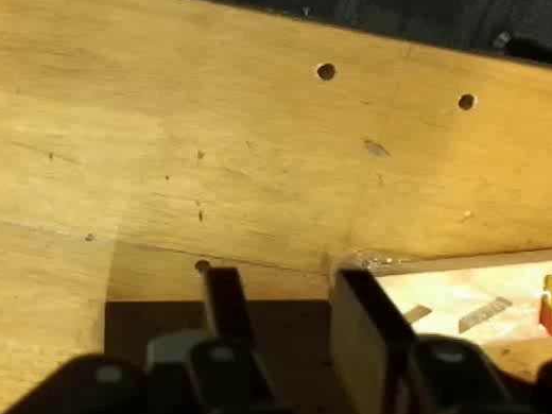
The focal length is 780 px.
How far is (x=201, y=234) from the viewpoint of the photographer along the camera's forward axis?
1.489 ft

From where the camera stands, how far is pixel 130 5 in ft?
1.300

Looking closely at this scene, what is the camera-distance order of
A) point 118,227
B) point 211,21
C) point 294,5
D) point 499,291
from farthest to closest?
point 294,5, point 499,291, point 118,227, point 211,21

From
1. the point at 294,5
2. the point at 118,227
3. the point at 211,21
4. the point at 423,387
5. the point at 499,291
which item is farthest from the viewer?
the point at 294,5

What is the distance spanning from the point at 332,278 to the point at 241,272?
0.056 metres

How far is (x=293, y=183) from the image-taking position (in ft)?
1.483

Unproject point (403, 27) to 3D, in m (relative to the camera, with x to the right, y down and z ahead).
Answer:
(0.208, -0.302, 1.362)

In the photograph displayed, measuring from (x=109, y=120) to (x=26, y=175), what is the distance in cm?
5.7

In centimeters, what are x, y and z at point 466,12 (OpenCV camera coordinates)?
(31.1, -32.6, 137.4)

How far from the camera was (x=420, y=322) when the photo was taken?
48.7cm

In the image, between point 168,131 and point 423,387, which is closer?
point 423,387

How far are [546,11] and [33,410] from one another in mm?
1426

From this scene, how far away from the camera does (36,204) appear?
1.403 ft

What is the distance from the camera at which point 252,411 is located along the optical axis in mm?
104

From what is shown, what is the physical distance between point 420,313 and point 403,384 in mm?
358

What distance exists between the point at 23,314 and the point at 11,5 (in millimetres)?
183

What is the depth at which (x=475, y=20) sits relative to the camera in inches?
54.41

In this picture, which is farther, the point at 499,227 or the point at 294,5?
the point at 294,5

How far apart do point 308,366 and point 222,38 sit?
179mm

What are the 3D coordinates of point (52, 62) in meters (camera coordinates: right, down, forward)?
(-0.118, -0.077, 0.399)

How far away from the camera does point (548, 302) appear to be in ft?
1.612

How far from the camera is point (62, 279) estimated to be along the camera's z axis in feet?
1.472

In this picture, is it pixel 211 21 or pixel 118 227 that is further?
pixel 118 227
